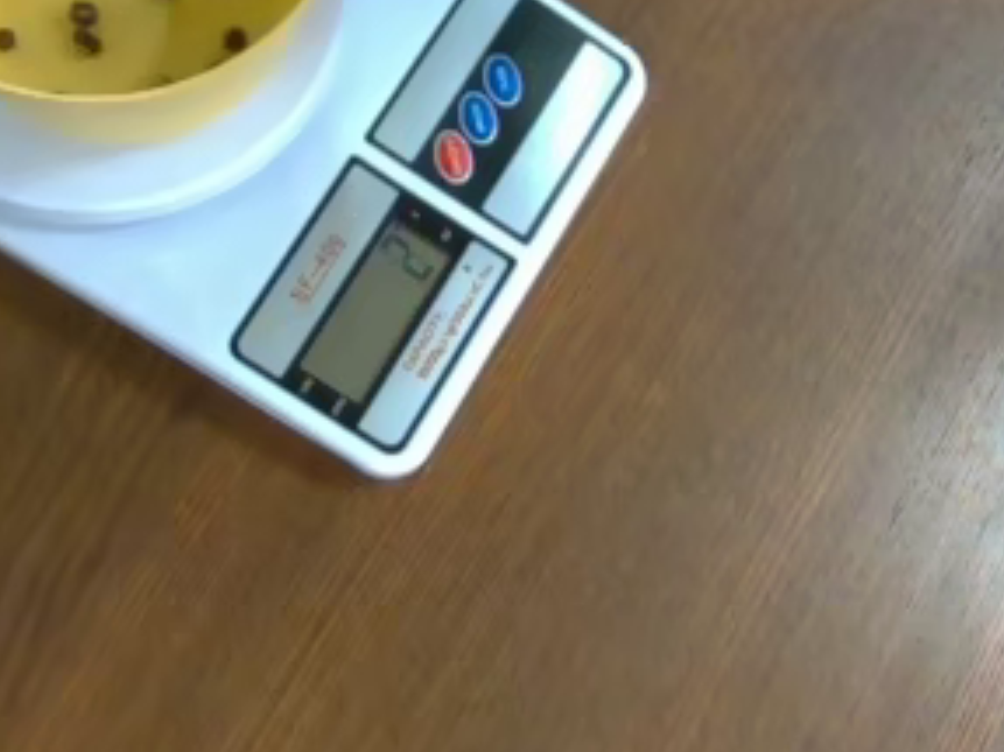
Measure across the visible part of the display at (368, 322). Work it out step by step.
Actual span ≈ 4.9 cm
Edge pixels: (330, 383), (421, 238)
Apparent span = √((421 − 330)² + (383 − 238)²) = 171 px
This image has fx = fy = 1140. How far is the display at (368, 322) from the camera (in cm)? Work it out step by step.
Depth = focal length × actual span / apparent span = 1140 × 4.9 / 171 = 32.7 cm
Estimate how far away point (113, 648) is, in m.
0.314
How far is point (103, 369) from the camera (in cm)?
33.0
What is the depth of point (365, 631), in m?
0.319
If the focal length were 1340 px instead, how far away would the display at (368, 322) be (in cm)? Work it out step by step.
Depth = focal length × actual span / apparent span = 1340 × 4.9 / 171 = 38.4 cm
